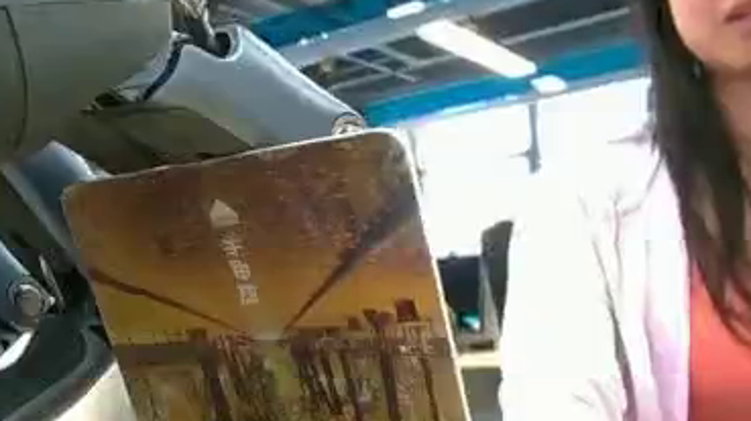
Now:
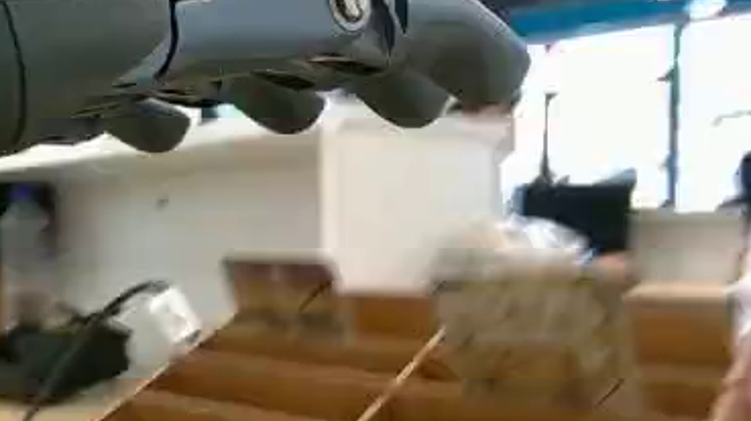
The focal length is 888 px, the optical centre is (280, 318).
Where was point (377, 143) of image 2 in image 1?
hidden
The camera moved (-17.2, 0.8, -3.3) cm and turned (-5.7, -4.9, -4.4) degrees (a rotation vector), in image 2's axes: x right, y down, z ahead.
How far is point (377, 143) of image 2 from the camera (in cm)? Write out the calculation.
In image 1: hidden, so can't triangulate
Depth ≈ 59.7 cm
